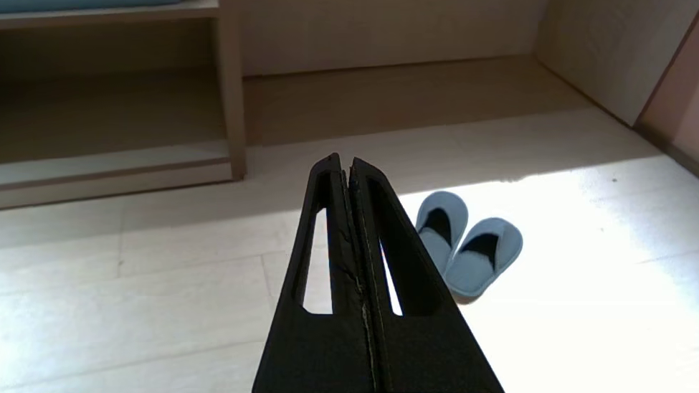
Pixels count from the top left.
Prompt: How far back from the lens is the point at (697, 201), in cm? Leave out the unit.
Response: 123

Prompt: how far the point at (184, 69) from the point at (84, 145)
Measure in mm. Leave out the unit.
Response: 422

